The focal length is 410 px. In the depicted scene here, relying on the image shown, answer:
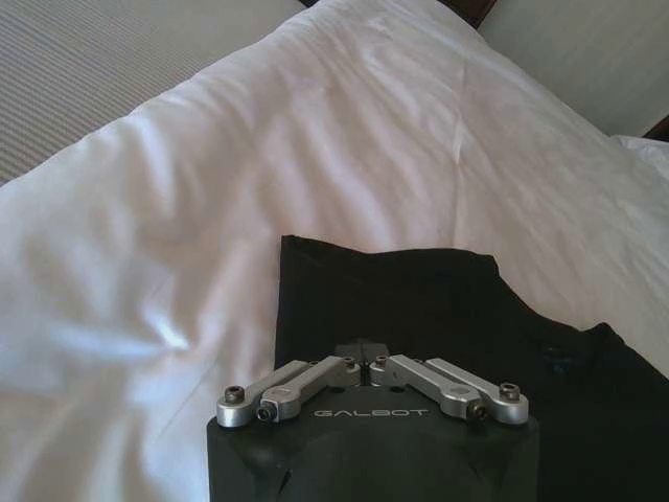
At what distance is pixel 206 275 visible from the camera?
240mm

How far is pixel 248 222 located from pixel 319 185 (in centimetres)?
9.0

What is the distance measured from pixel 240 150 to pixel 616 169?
0.920 metres

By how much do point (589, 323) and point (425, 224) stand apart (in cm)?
21.2

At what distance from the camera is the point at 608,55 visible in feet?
9.106

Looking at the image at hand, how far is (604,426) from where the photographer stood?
1.069 feet

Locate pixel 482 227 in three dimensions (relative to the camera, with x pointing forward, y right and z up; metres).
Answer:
(0.413, 0.145, 0.029)

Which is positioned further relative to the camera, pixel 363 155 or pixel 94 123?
pixel 94 123

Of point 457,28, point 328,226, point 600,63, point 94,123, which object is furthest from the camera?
point 600,63

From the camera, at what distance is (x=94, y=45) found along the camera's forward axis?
606mm

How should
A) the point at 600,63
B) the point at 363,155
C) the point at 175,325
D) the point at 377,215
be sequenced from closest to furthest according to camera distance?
the point at 175,325
the point at 377,215
the point at 363,155
the point at 600,63

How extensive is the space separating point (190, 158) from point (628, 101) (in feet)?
11.664

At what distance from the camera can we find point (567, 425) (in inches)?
12.05

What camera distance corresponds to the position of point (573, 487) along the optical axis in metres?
0.271

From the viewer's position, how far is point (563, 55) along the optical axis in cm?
283.0

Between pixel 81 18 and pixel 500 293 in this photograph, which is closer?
pixel 500 293

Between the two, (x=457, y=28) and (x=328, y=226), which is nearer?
(x=328, y=226)

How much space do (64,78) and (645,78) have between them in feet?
11.485

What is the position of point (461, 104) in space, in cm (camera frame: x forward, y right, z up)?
(66.4, 20.0, 24.6)

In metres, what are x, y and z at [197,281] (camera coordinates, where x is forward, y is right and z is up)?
(0.233, -0.079, -0.014)

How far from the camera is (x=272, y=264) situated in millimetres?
273

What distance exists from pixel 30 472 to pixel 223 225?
165 mm

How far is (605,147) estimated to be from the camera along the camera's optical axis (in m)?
1.105
